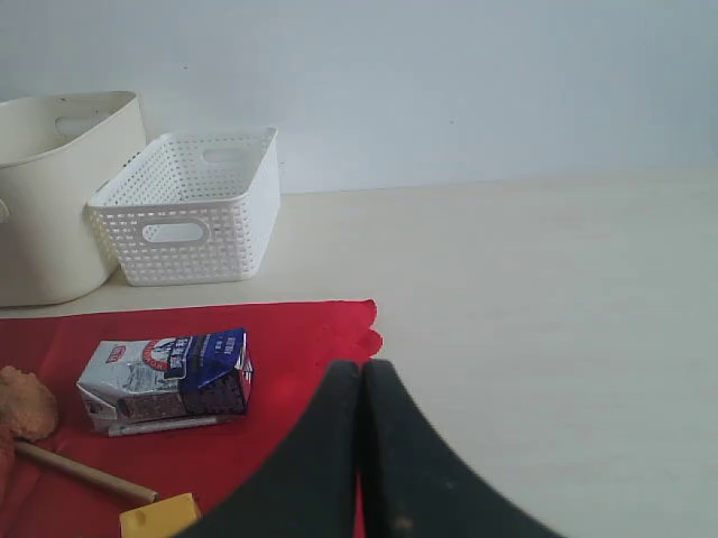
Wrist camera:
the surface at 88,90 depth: 65cm.
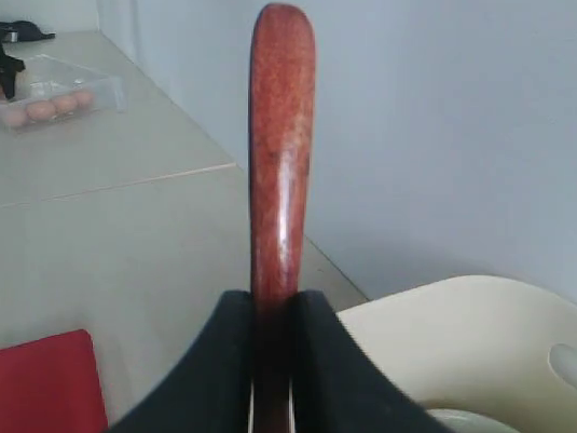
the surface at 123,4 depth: 140cm.
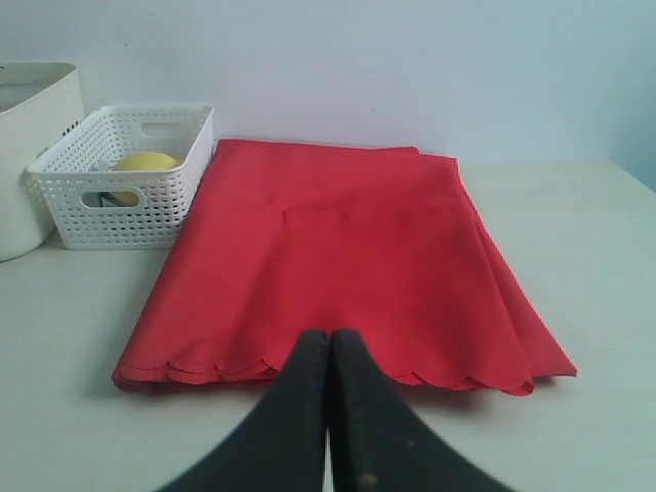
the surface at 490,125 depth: 67cm.
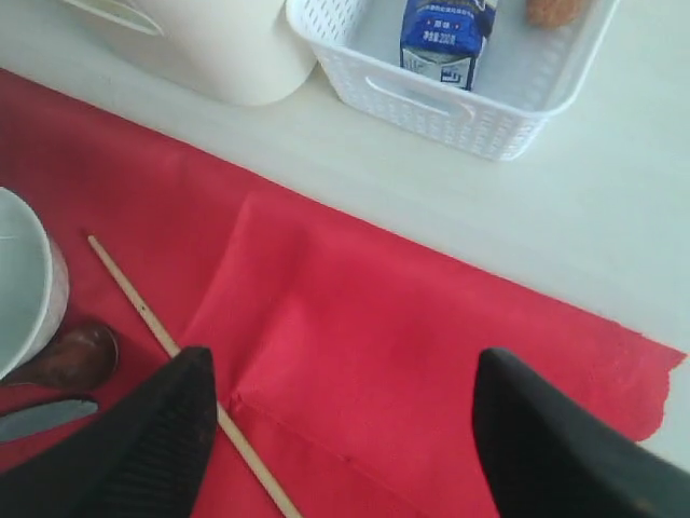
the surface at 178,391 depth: 9cm.
